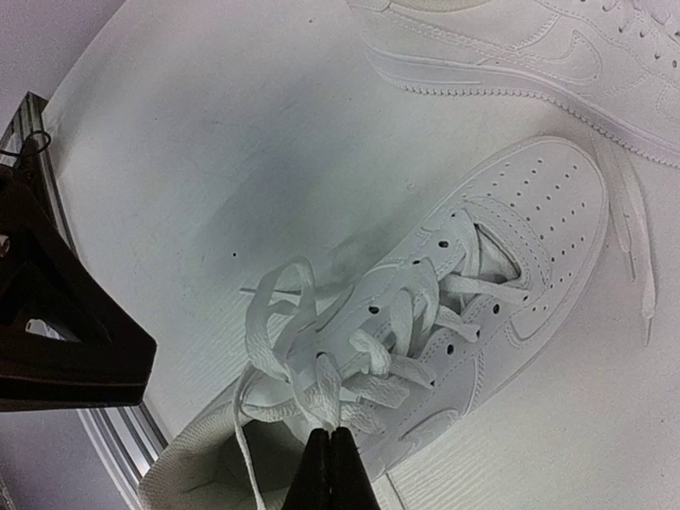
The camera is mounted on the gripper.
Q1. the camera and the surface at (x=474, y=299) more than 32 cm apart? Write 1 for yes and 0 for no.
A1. 0

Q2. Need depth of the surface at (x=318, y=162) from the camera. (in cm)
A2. ~24.8 cm

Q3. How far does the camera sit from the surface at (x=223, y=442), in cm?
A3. ~15.7 cm

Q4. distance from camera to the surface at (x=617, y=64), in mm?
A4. ~124 mm

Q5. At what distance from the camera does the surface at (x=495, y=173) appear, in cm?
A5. ~15.5 cm

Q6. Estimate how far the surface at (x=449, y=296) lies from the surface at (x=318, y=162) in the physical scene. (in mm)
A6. ~150 mm

